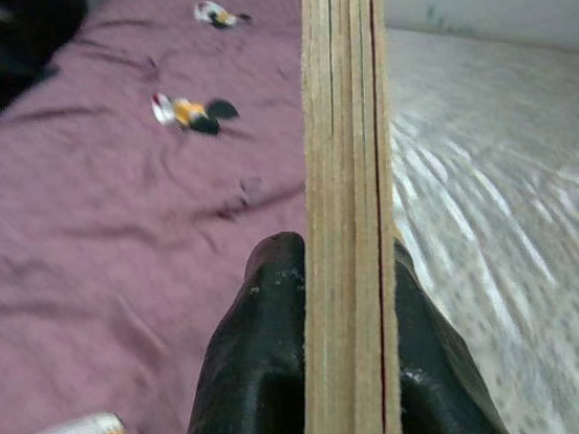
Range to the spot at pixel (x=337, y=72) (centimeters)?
7.2cm.
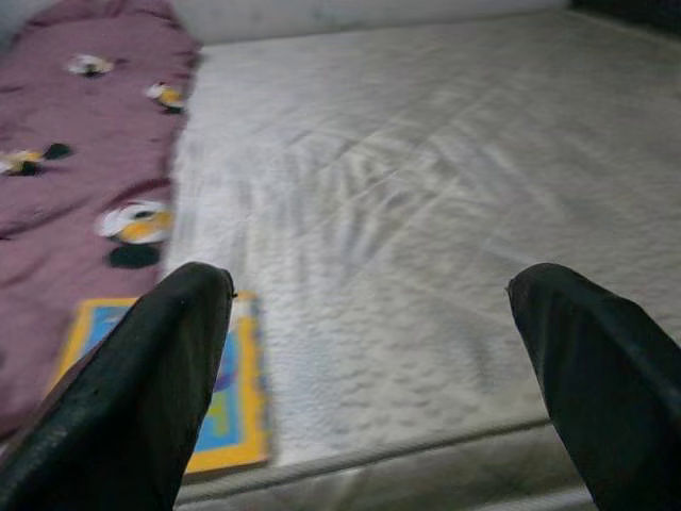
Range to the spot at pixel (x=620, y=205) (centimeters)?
56.0cm.
